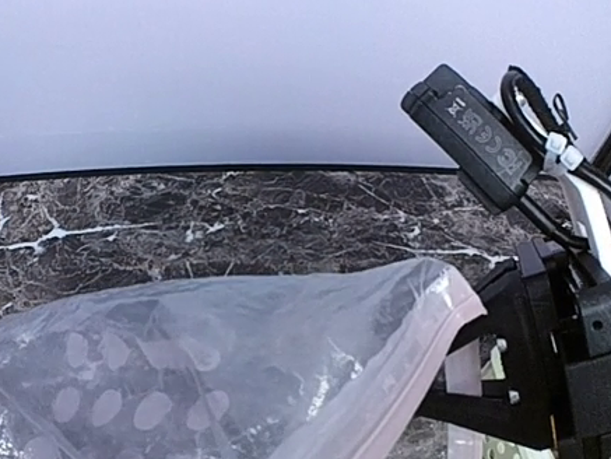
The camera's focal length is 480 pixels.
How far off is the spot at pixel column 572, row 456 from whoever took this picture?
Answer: About 12.8 centimeters.
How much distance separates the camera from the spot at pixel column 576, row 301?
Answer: 12.5 centimeters from the camera.
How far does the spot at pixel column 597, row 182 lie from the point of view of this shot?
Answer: The depth is 14.0 centimeters.
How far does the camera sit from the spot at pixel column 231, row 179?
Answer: Maybe 53.1 centimeters.
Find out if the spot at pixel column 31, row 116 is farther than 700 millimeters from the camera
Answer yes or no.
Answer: No.
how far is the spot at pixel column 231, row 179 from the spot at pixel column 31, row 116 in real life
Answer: Looks like 23.7 centimeters.
